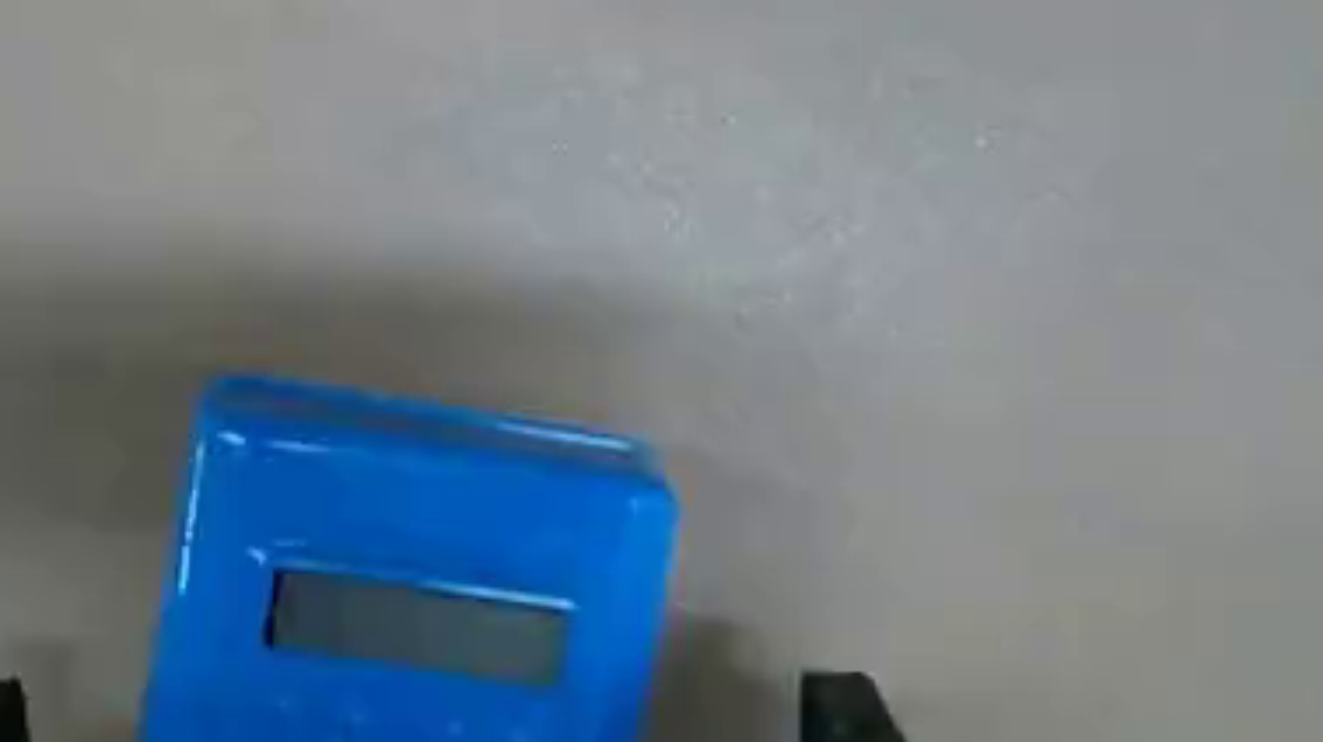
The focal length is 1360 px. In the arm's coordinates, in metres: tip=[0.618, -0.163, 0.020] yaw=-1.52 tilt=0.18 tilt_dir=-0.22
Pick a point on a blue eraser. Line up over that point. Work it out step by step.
Blue eraser: pixel (393, 687)
Where the gripper would land: (427, 690)
Error right in the picture: about -0.003 m
Error up in the picture: about 0.005 m
Picture right, in the arm's axes = (cos(yaw), sin(yaw)) = (cos(-1.52), sin(-1.52)) = (0.051, -0.999)
Picture up, in the arm's axes = (-sin(yaw), cos(yaw)) = (0.999, 0.051)
Move = error right * picture right + error up * picture up = -0.003 * (0.051, -0.999) + 0.005 * (0.999, 0.051) = (0.005, 0.003) m
Goal = tip + move = (0.618, -0.163) + (0.005, 0.003) = (0.623, -0.160) m
Distance to move = sqrt(0.005^2 + 0.003^2) = 0.006 m
Lined up before moving (within 0.02 m)? 0.006 < 0.02, so yes
